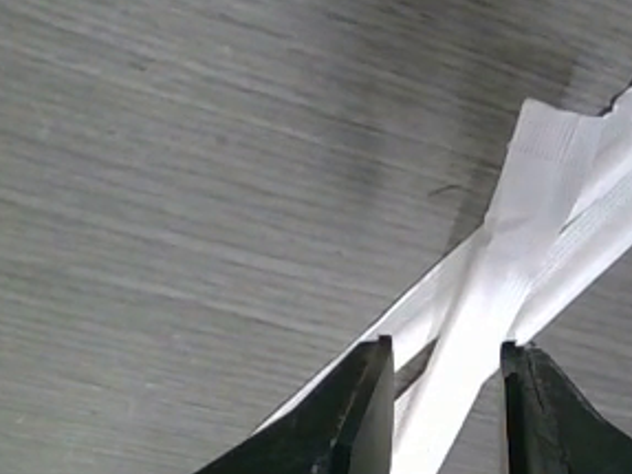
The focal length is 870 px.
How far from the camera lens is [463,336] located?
0.18 metres

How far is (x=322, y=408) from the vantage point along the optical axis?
0.11m

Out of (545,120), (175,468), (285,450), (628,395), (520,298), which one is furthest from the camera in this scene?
(175,468)

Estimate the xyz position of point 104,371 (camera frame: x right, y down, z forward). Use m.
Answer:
(-0.046, 0.030, 0.202)

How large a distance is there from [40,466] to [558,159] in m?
0.15

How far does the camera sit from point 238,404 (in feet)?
0.67

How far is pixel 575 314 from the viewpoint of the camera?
18.2 cm

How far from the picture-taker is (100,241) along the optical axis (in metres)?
0.18

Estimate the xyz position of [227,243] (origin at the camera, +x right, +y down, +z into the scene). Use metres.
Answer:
(-0.017, 0.001, 0.179)

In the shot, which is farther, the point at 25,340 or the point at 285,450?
the point at 25,340

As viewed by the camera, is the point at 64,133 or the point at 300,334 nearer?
the point at 64,133

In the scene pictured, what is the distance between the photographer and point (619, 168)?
0.16 metres

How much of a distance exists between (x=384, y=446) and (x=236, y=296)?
0.06m

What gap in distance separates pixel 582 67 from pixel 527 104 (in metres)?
0.01

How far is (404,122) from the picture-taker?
159 millimetres

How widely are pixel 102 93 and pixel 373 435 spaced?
8.3 centimetres

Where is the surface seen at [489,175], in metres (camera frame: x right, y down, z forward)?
(0.034, -0.012, 0.165)

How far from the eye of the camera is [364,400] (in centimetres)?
11.2

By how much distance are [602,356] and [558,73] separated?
0.234 ft

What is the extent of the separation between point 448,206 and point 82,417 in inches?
4.02

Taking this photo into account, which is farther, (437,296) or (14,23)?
(437,296)

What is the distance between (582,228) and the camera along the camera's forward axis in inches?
6.45

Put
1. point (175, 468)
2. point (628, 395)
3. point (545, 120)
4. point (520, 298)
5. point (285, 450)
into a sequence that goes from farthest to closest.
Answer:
1. point (175, 468)
2. point (628, 395)
3. point (520, 298)
4. point (545, 120)
5. point (285, 450)
